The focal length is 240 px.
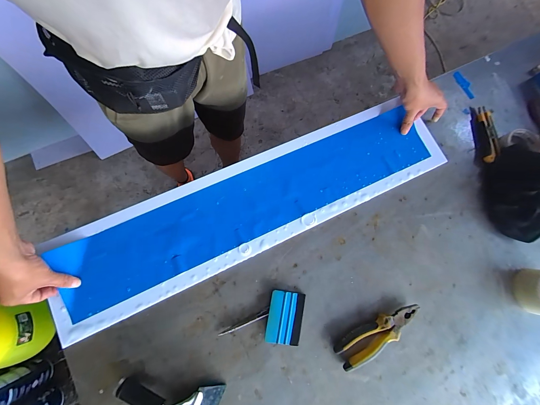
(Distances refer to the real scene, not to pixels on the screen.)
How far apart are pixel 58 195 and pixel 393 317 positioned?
60.15 inches

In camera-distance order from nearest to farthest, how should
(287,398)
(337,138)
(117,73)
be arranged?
(117,73) → (287,398) → (337,138)

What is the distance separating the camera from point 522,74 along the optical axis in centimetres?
65.2

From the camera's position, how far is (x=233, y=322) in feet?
1.55

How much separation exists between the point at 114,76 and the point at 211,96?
0.846 feet

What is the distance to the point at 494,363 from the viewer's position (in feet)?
1.61

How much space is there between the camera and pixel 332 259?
515 mm

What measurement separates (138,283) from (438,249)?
2.133ft

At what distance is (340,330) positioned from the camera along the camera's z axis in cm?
48.1

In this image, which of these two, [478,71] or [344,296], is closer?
[344,296]

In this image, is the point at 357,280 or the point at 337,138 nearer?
the point at 357,280

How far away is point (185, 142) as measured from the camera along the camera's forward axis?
2.596 feet

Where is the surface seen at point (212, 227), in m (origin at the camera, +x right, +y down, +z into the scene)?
(-0.121, 0.053, 0.503)

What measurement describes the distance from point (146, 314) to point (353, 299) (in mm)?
414

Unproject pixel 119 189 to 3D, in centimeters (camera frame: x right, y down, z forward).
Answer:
(-78.5, -6.6, 124.3)

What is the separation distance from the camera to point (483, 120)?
1.950 feet

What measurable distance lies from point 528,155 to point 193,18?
778 millimetres

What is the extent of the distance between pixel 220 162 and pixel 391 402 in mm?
1153

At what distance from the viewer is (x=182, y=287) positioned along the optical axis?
47.4cm

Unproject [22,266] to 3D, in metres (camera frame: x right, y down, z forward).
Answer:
(-0.371, 0.095, 0.357)

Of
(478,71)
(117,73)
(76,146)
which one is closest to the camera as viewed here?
(117,73)

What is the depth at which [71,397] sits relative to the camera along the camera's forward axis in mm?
571

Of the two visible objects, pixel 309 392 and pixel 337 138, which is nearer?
pixel 309 392
